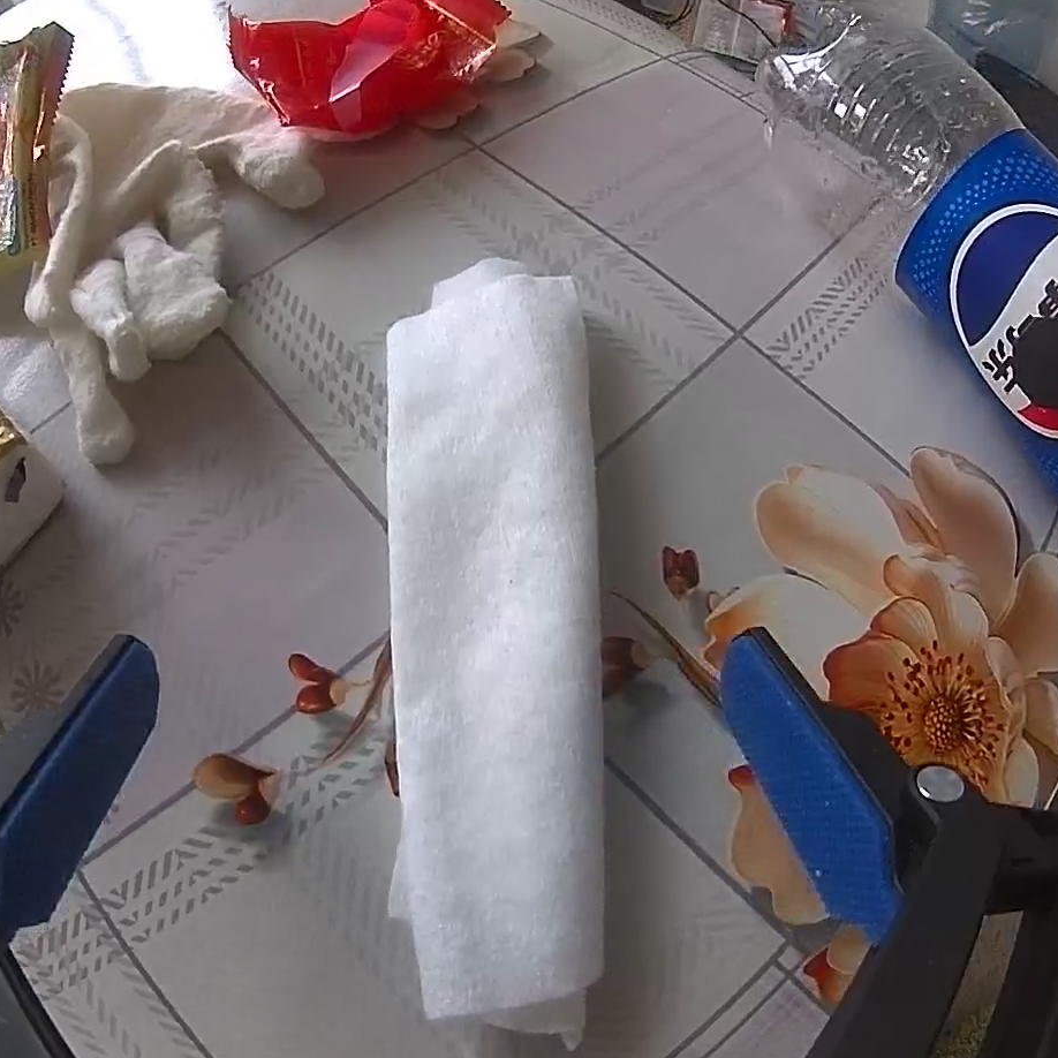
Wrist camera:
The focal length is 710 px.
Find the distance between the soft white roll at pixel <497, 625> and the camera. Use cm. Reply in plain English.
The depth is 12.3 cm.
Can the hand, opened 1.6 cm, get around the soft white roll at pixel <497, 625>?
no
